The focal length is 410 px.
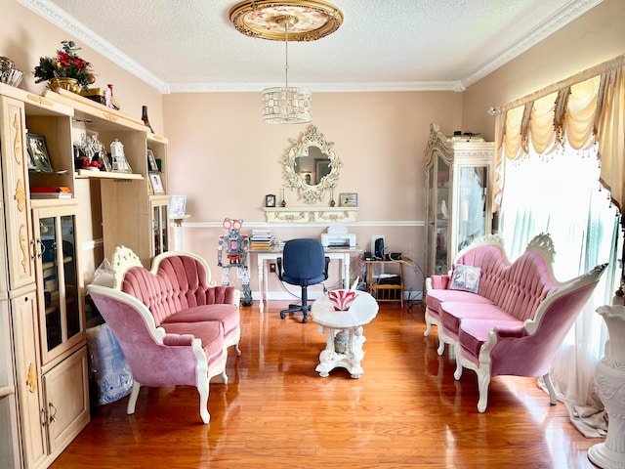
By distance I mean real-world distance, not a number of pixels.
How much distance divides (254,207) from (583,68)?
3.82 meters

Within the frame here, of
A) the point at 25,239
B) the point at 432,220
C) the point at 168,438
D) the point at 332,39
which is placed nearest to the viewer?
the point at 25,239

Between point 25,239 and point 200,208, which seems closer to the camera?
point 25,239

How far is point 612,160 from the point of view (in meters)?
2.56

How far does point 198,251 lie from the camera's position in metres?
5.56

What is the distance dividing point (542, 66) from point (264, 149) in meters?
3.25

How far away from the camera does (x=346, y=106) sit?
540 cm

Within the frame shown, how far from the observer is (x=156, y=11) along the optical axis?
306 cm

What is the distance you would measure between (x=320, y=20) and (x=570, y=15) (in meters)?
1.87

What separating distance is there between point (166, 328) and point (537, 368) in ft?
8.81

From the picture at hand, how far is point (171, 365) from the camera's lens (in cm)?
275

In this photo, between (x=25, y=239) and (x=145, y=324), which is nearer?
(x=25, y=239)

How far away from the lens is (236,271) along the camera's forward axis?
554 cm

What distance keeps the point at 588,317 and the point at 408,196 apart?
9.54 ft

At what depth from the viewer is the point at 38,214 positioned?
7.32 ft

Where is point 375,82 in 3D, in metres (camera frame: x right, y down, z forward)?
(0.80, -1.94, 5.25)

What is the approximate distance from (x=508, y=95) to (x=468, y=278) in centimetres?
190

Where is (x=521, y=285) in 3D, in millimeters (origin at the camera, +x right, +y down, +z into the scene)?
(1713, 419, 3361)

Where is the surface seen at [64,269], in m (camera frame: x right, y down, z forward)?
(-1.50, 0.21, 2.49)

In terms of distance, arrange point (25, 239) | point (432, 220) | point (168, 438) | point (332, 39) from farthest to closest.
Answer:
point (432, 220) → point (332, 39) → point (168, 438) → point (25, 239)

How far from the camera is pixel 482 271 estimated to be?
403 centimetres

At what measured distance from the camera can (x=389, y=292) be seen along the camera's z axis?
5410 millimetres

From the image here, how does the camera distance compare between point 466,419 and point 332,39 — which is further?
point 332,39
